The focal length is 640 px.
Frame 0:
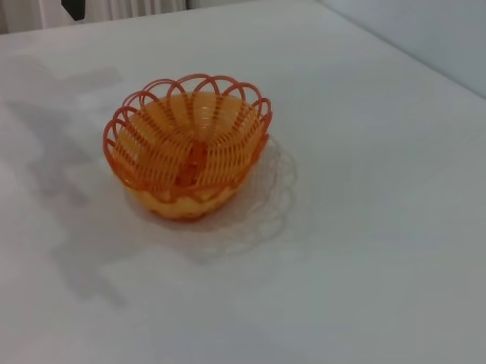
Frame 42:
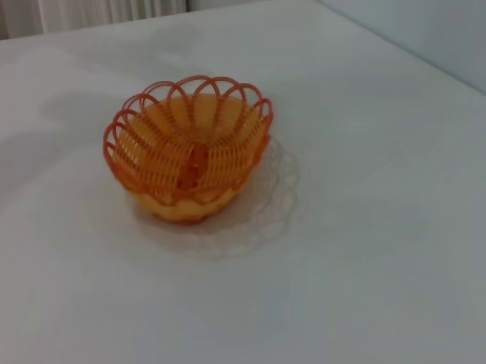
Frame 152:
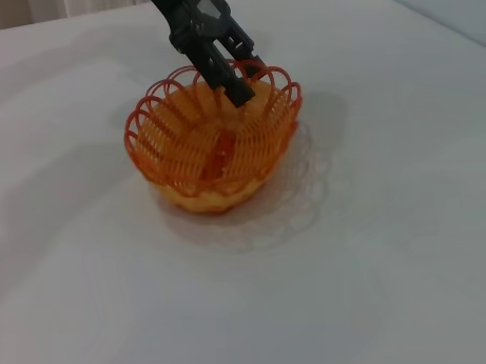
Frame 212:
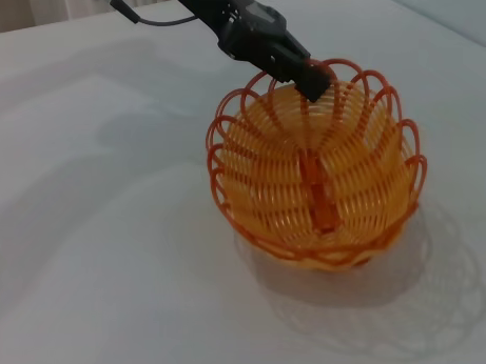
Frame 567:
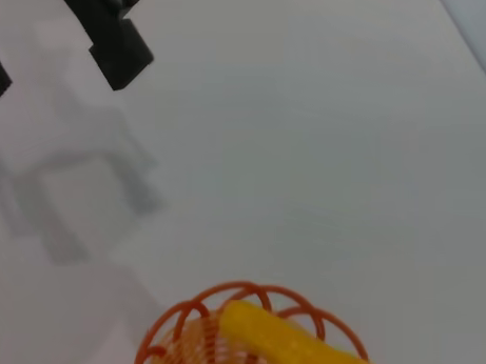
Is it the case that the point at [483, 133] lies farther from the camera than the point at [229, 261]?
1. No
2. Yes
2.
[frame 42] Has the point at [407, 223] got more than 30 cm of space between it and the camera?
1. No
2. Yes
2.
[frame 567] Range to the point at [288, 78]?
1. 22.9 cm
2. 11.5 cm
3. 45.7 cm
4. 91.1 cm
3.
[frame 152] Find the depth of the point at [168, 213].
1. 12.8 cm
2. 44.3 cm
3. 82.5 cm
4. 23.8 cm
2.
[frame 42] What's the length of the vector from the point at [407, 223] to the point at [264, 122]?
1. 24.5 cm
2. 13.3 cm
2.
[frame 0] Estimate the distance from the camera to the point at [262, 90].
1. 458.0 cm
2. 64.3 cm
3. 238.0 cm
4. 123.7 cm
2.
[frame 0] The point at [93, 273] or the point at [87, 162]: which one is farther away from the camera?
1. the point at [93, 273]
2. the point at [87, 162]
2.
